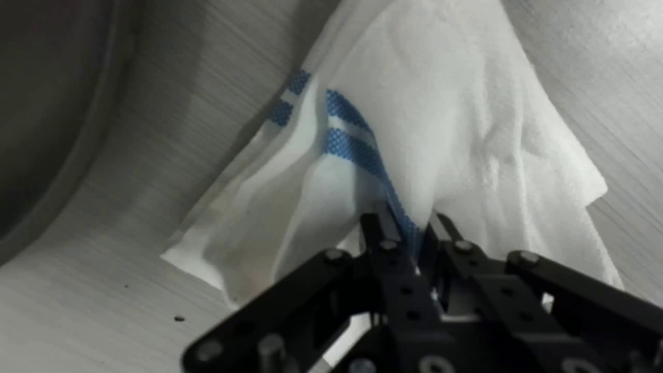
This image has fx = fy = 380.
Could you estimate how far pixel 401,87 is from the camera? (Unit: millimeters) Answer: Somewhere near 141 mm.
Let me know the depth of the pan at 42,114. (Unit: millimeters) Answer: Close to 160 mm.
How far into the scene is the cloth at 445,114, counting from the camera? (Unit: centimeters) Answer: Roughly 14.5 cm from the viewpoint.
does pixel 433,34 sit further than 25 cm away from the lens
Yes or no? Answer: no
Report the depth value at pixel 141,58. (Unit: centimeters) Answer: Somewhere near 15.1 cm.
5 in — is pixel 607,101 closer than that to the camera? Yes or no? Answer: no
